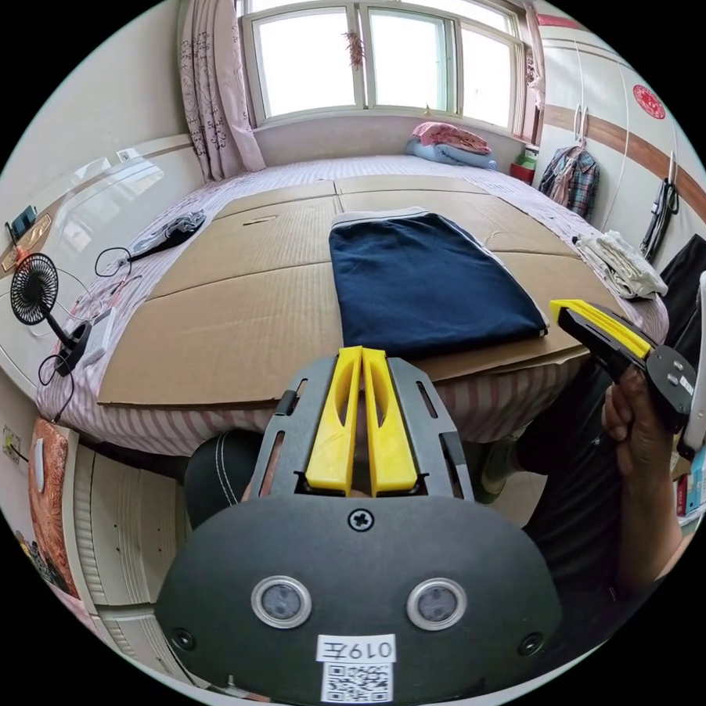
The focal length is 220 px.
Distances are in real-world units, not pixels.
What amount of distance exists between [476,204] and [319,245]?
63.5 centimetres

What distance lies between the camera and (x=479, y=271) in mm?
332

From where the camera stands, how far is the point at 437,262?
353 mm

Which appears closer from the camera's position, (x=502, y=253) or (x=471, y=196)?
(x=502, y=253)

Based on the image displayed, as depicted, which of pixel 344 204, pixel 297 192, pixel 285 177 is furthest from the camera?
pixel 285 177

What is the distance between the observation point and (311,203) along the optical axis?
2.199ft

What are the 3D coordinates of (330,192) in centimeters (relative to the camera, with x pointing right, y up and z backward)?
(-8.9, 63.5, -73.9)

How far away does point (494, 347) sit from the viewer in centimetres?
27.4

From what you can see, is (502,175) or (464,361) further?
(502,175)

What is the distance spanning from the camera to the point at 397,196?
672mm

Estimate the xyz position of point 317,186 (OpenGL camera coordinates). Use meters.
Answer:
(-0.162, 0.747, -0.819)

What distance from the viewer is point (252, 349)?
29.2 centimetres

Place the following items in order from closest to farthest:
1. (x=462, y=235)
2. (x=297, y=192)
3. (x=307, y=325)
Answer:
(x=307, y=325) < (x=462, y=235) < (x=297, y=192)

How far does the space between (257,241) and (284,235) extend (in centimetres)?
7.3

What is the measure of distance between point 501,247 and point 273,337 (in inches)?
21.48

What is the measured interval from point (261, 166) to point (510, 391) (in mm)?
2395

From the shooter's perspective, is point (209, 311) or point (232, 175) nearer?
point (209, 311)

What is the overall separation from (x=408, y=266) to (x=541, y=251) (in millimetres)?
440

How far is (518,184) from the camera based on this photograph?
3.489 ft

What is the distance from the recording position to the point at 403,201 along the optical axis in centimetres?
62.5

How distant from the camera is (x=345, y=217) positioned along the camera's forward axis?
0.430 m

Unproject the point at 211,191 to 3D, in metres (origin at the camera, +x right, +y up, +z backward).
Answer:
(-1.058, 1.198, -1.171)

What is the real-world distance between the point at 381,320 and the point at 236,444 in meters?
0.261
